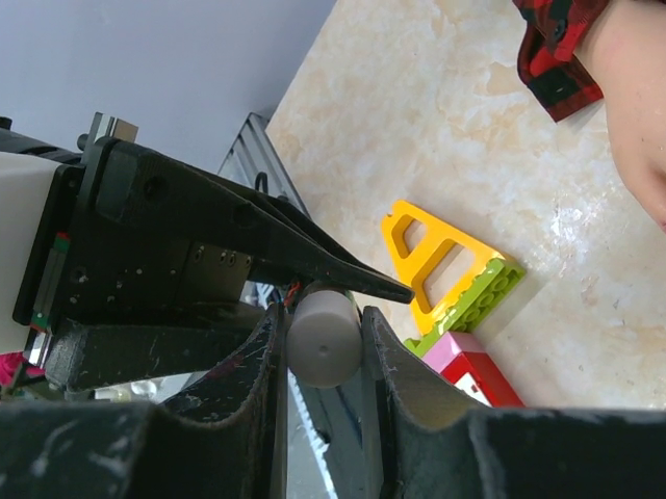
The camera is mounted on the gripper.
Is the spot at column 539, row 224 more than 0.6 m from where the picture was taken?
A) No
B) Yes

A

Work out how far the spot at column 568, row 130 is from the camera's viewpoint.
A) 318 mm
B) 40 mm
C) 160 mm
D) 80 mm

A

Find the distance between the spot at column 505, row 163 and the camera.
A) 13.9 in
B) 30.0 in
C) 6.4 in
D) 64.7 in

A

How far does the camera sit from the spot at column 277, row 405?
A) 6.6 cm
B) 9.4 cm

B

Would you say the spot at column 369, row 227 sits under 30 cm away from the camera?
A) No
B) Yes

A

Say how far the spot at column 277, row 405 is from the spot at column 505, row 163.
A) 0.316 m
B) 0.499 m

A

